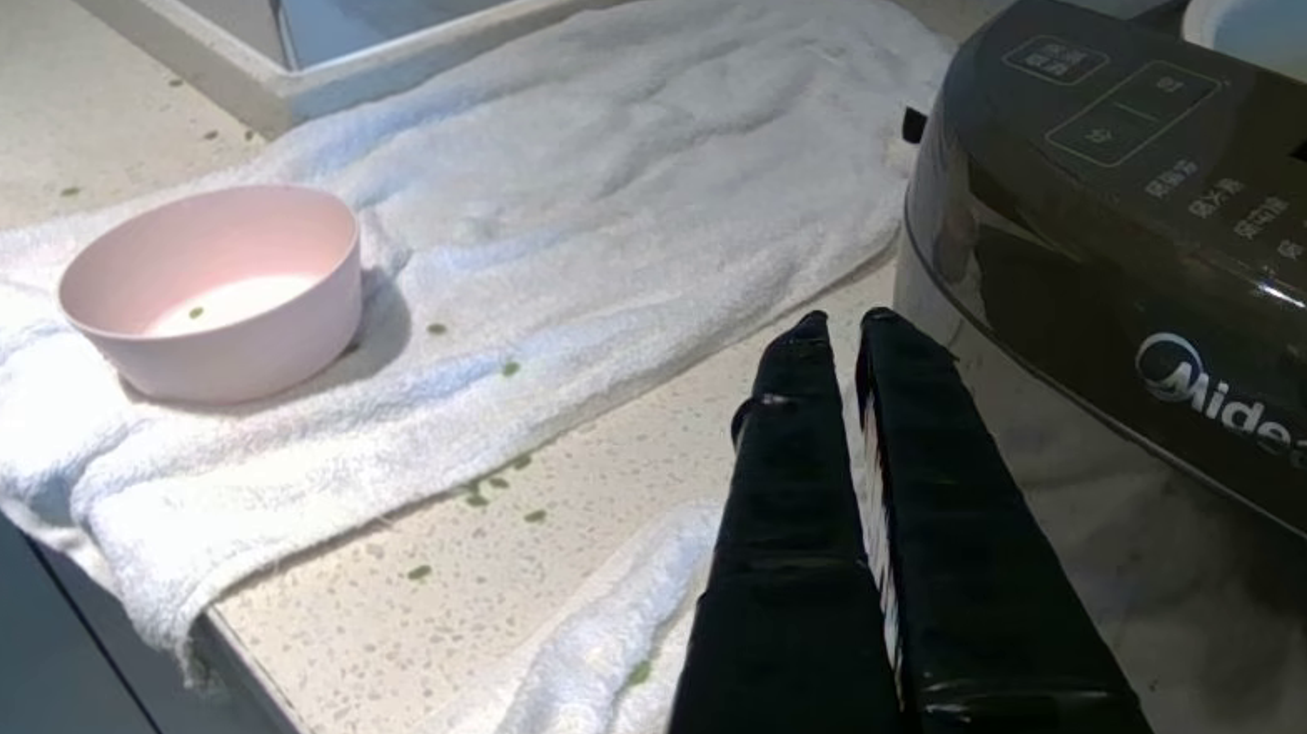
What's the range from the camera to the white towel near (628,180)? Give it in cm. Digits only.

58.5

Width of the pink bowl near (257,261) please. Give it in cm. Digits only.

12.0

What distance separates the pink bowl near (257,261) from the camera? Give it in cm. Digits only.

49.7

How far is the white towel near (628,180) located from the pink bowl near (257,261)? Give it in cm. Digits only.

19.0

